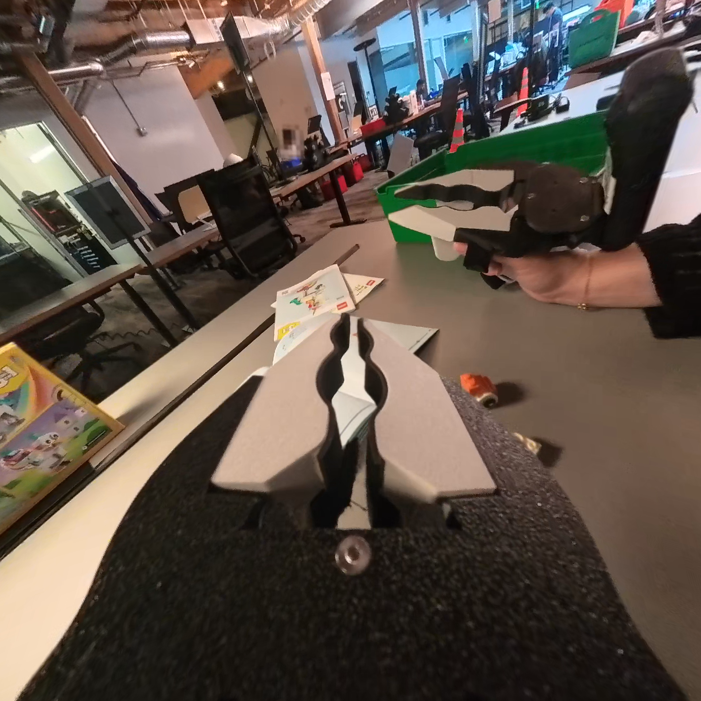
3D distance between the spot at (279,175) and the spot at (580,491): 193 in
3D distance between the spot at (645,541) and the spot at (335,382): 7 in
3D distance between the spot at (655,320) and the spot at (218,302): 128 in
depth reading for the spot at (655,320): 9 in
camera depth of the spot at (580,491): 7 in
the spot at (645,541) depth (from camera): 6 in
